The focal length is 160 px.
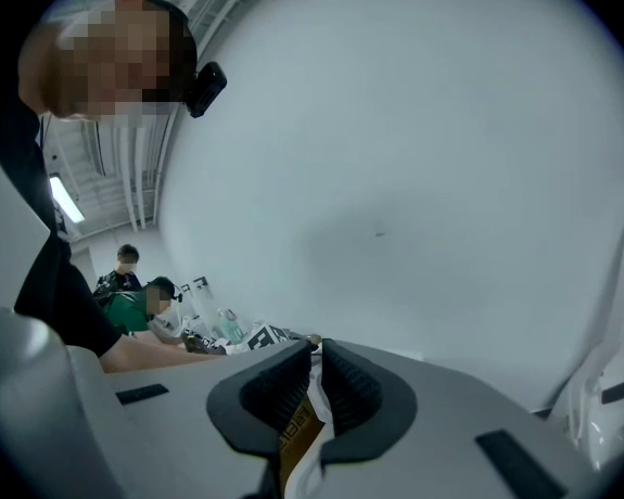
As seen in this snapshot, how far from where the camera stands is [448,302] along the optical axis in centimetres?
37.3

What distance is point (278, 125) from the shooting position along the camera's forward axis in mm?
548

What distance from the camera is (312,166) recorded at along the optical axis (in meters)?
0.520

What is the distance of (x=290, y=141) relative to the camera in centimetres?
54.0

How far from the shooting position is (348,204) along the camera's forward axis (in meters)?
0.484

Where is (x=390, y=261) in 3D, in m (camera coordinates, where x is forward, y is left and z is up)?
(0.455, -0.230, -0.035)

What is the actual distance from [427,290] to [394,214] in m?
0.238

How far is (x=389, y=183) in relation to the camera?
401mm

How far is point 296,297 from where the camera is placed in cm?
74.8

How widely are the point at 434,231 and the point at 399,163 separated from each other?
197 mm

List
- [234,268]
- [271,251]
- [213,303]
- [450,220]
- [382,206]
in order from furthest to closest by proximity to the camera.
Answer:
[213,303] > [234,268] > [271,251] > [382,206] > [450,220]

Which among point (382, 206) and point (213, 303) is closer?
point (382, 206)

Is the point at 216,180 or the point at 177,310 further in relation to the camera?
the point at 177,310

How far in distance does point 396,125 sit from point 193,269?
214.3cm

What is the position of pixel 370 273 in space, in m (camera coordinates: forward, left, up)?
(0.502, -0.187, -0.077)

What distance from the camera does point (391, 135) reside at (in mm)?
358

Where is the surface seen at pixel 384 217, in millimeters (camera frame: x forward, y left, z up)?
(433, -202, 91)

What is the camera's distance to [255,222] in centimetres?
77.3

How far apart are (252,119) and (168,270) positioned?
3.508 metres

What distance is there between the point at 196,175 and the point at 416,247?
1451 mm

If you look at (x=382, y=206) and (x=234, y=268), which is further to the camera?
(x=234, y=268)

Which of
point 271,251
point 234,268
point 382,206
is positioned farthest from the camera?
point 234,268

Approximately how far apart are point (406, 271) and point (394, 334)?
24.7 cm
